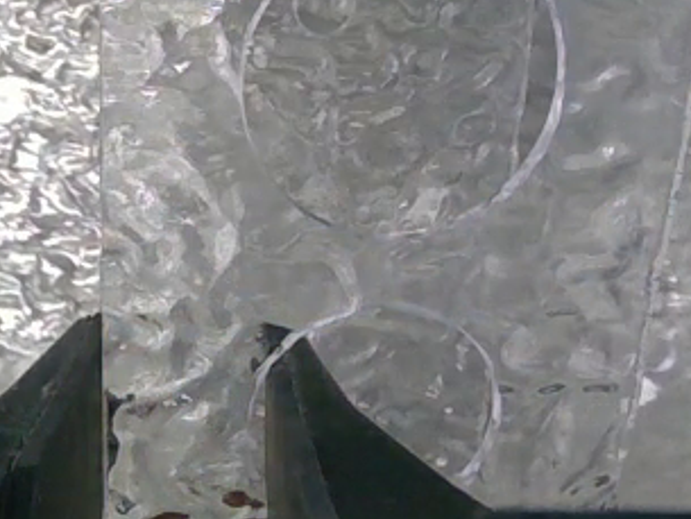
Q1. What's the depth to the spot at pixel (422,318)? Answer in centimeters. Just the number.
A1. 13.3

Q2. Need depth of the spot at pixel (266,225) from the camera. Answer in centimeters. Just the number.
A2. 12.5

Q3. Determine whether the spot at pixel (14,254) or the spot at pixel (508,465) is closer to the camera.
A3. spot at pixel (508,465)

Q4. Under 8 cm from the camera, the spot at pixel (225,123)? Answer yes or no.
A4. No

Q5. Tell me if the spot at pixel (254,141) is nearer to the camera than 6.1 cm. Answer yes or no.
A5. No

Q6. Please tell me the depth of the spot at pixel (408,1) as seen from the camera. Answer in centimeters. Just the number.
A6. 12.0

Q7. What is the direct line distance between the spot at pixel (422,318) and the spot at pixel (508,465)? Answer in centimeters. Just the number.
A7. 2.8

